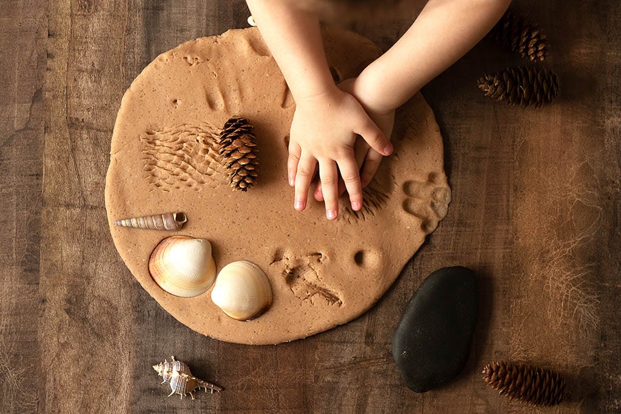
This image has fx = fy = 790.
the sand-colored dough at (264, 212) camera depth: 727mm
spatial distance the pine cone at (525, 382) to the white clam shell at (182, 265): 332mm
the seashell at (155, 222) depth: 716mm
the black smooth stone range from camera: 733mm
lens-to-pine cone at (525, 382) distance: 732mm
